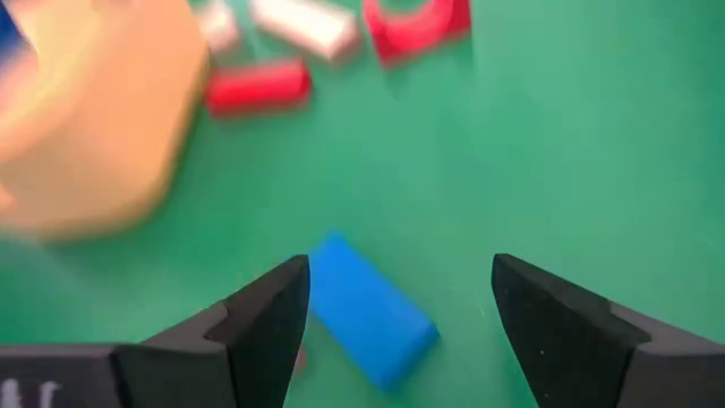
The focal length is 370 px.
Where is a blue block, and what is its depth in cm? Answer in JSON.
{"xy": [381, 328], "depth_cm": 14.2}
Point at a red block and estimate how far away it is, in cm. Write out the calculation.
Position in the image: (265, 86)
Edges: (206, 95), (311, 80)
Size in the image = sqrt((311 - 206)**2 + (95 - 80)**2) = 106 px
Physical size ~ 7.5 cm
Depth = focal length * physical size / size in the image = 370 * 7.5 / 106 = 26.2 cm
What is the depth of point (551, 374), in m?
0.078
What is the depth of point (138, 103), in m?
0.220
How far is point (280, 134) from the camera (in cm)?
23.3
